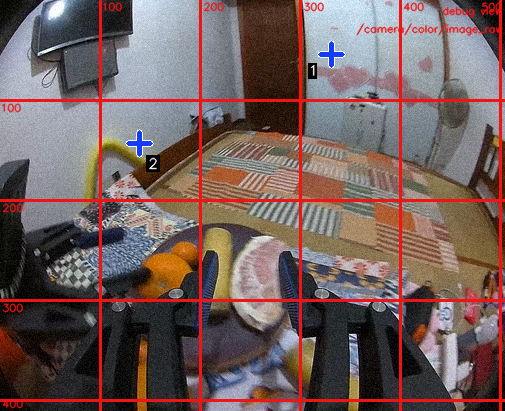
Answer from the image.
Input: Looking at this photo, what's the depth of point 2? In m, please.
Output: 1.28
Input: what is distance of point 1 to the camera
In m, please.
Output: 1.26
